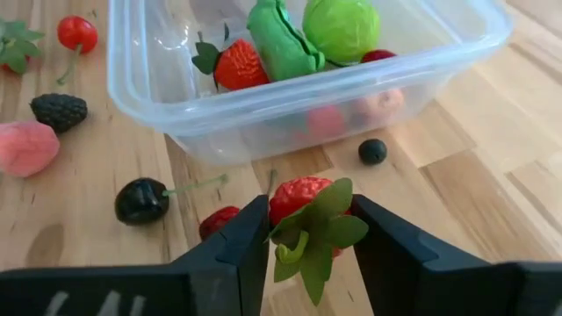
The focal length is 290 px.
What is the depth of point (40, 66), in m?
0.210
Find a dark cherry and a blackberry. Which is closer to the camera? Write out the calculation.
Dark cherry: pixel (140, 201), depth ≈ 13.3 cm
Blackberry: pixel (58, 111), depth ≈ 16.5 cm
Depths: 13.3 < 16.5
Answer: dark cherry
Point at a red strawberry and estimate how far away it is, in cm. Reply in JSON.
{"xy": [302, 204], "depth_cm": 9.8}
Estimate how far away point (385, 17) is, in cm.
24.5
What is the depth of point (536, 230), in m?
0.142
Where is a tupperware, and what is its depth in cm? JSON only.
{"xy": [176, 114], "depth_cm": 9.6}
